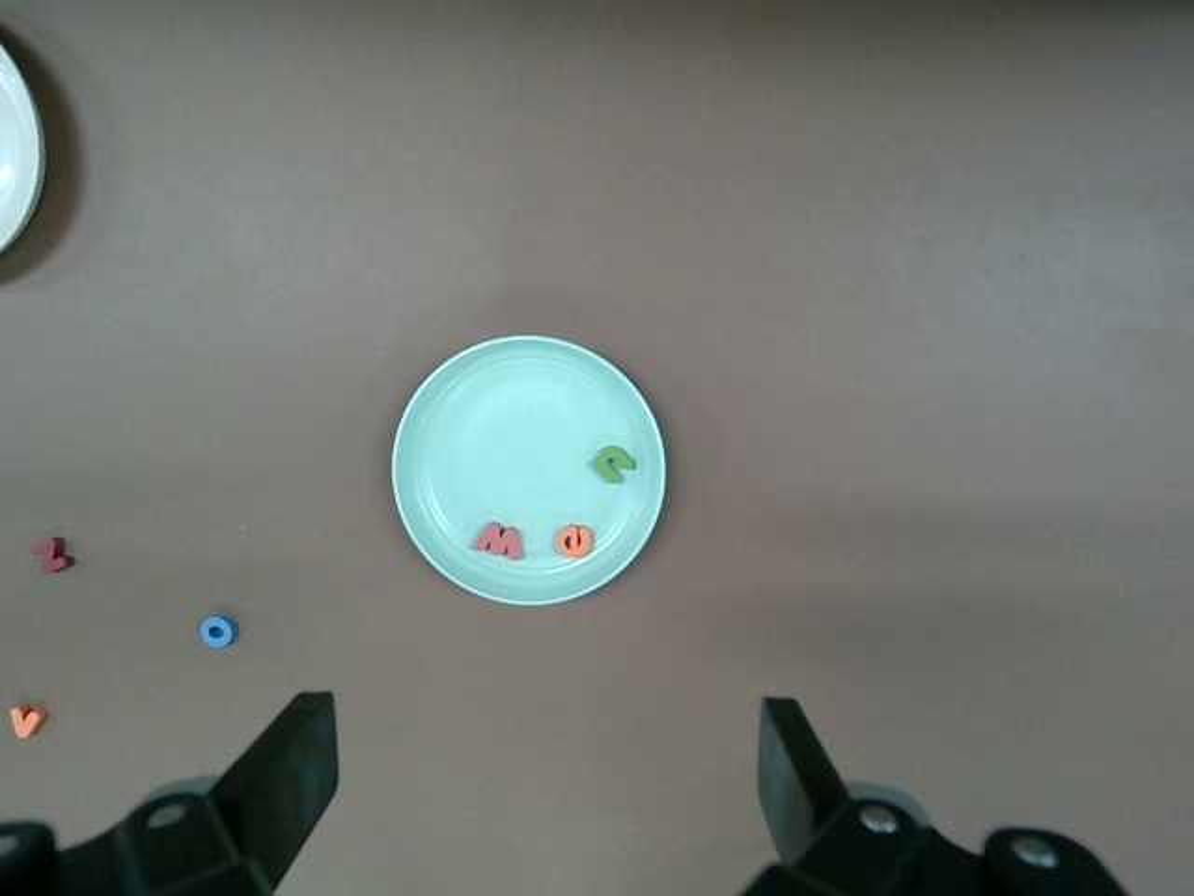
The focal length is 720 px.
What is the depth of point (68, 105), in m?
0.520
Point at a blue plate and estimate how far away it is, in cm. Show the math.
Position in the image: (504, 430)
Endpoints: (392, 470), (665, 470)
Apparent span = 665 - 392 = 273 px
Real span ~ 19.8 cm
Depth = focal length * real span / apparent span = 720 * 19.8 / 273 = 52.2 cm
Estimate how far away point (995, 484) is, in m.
0.541
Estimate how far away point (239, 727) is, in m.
0.586
